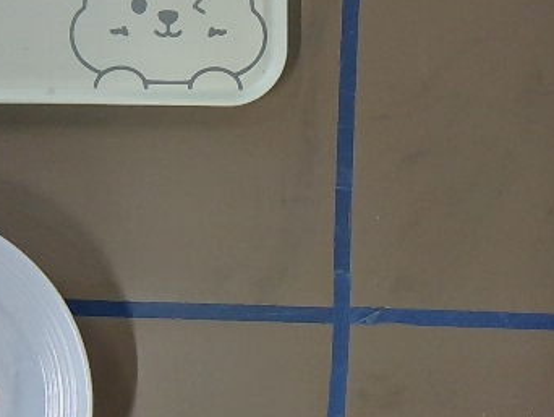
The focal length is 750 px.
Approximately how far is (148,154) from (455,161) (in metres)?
0.184

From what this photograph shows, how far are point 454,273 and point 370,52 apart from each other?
14.1 centimetres

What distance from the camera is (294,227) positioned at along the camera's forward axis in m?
0.451

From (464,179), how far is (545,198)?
50 mm

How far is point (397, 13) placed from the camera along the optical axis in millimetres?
444

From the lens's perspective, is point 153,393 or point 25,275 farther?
point 153,393

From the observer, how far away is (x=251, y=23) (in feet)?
1.460

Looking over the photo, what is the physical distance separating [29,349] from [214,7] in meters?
0.225

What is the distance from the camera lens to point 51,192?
457 mm

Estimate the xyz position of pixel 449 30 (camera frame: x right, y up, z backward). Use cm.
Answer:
(10.3, 10.6, -44.3)

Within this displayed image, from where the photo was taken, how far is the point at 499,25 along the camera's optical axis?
0.442 m

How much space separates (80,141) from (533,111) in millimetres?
271

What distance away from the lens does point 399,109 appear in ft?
1.464

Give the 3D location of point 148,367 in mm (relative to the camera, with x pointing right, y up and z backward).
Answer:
(-77, -96, -459)

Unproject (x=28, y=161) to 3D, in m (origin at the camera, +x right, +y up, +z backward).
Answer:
(-0.148, 0.028, -0.457)

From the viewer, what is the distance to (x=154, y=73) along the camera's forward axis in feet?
1.473

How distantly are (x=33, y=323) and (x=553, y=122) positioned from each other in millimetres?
324

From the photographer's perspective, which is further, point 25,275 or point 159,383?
point 159,383

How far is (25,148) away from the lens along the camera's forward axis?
45.6 cm

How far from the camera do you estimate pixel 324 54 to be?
0.446m
